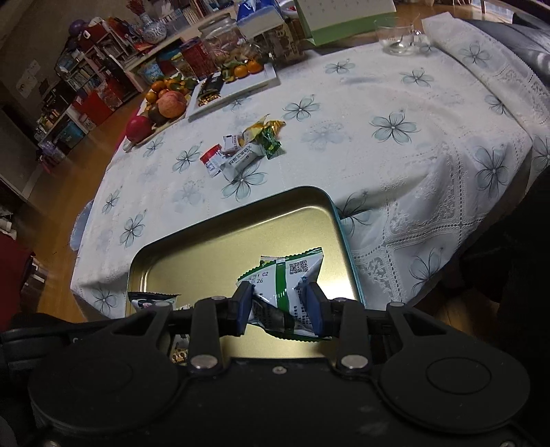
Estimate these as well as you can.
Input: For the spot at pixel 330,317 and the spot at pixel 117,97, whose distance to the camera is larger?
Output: spot at pixel 117,97
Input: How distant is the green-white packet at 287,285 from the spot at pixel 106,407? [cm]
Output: 10.9
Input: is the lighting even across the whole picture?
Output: no, the edges are darker
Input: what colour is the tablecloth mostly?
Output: white with grey-blue flowers
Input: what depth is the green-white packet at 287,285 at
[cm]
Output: 13.4
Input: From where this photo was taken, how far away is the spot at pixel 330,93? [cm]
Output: 44.3
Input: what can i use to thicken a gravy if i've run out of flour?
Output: cornstarch mixed with cold water
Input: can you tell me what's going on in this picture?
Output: a black gripper is holding a shiny packet over a gold-coloured tray on a table with a floral cloth, with more small packets and some fruit further back.
